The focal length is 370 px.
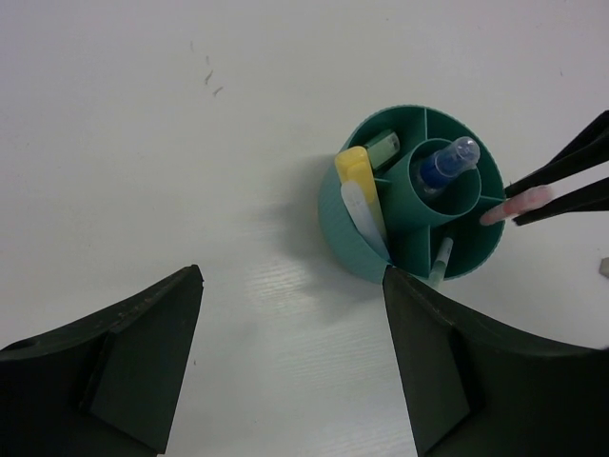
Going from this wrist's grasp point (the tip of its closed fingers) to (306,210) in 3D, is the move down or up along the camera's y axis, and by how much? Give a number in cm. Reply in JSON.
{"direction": "up", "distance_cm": 3.6}

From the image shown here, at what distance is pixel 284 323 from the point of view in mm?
337

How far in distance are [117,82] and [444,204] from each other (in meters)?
0.322

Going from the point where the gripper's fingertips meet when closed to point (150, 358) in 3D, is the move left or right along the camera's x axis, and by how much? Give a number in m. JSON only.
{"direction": "left", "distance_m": 0.037}

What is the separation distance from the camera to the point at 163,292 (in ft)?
0.372

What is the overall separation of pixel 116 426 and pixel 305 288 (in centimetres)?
27.0

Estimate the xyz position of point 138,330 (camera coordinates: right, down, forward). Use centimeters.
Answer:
(-4.3, 2.6, 9.5)

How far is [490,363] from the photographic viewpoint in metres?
0.066

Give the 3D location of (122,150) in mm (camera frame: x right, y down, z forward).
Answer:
(-171, -72, 341)

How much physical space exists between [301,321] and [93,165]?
9.20 inches

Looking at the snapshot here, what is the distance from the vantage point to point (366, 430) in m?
0.331

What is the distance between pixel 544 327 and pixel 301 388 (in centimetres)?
27.6

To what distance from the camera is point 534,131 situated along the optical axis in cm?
47.0

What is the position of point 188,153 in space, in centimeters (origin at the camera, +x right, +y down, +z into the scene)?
(-11.4, -7.2, 35.5)

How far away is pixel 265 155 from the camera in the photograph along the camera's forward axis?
373 mm

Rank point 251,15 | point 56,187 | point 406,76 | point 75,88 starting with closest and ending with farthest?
1. point 56,187
2. point 75,88
3. point 251,15
4. point 406,76

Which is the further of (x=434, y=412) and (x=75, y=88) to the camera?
(x=75, y=88)

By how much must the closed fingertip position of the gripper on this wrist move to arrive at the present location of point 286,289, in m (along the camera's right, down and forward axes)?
(-0.013, 0.038, 0.196)

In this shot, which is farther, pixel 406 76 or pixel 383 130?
pixel 406 76

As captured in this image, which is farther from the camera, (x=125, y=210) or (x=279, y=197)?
(x=279, y=197)

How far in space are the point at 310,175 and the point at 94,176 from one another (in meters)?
0.199

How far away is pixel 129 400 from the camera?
9.0 centimetres

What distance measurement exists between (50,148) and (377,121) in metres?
0.287

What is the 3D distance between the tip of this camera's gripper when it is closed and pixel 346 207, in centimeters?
11.8

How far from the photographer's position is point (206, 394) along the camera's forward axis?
1.012 ft

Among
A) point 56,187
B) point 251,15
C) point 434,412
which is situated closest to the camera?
point 434,412

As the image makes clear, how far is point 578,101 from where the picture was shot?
0.503 metres
